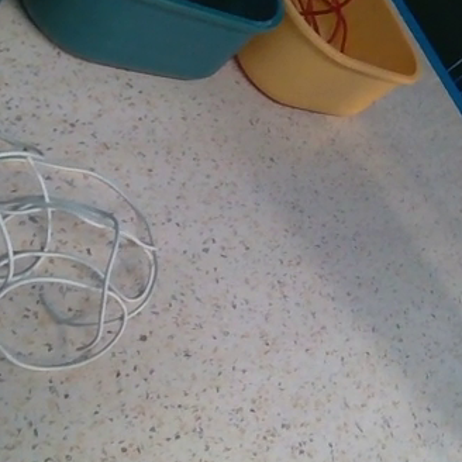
**Question:** If the robot turned its wrist camera as little as possible so that the yellow bin seen at (333, 71) ended up dead centre, would it turn left or right?
A) left
B) right
**Answer:** B)

**Question:** After the wrist spins the camera 180 degrees about its viewing axis, where does the yellow bin seen at (333, 71) appear, left or right?
A) left
B) right
**Answer:** A)

